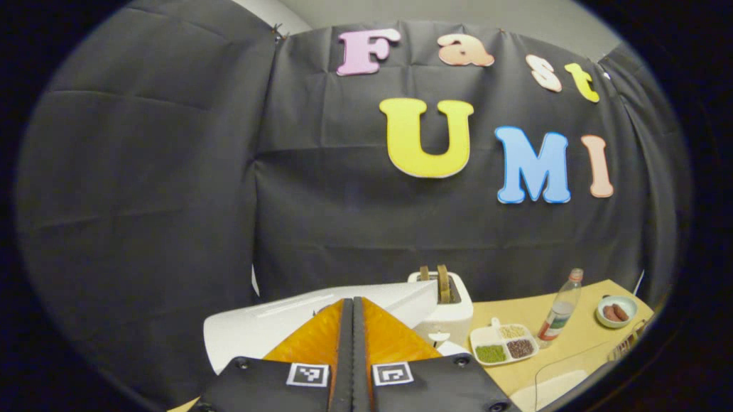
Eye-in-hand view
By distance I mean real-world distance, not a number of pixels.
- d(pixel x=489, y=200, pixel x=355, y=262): 54 centimeters.
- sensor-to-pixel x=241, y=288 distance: 82 centimeters.
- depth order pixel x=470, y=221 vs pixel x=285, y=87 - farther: Pixel x=285, y=87.
